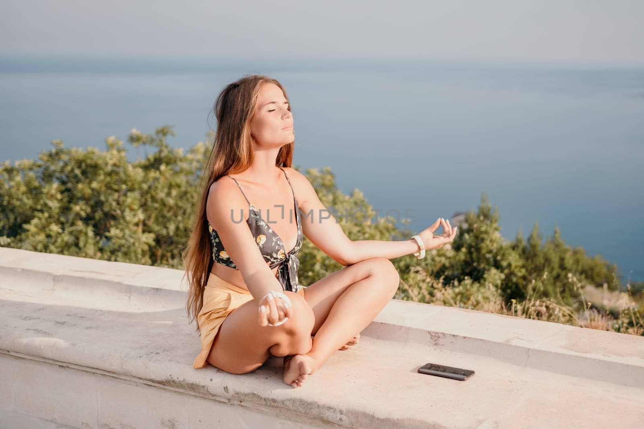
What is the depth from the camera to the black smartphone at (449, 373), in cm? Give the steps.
Edge pixels: (419, 367), (471, 376)
True span parallel to the image plane ≈ 20.4 cm
Span in pixels = √((471 - 419)² + (376 - 367)²) = 53 px
Focal length ≈ 680 px
Depth = focal length · true span / span in pixels = 680 · 20.4 / 53 = 261.7 cm
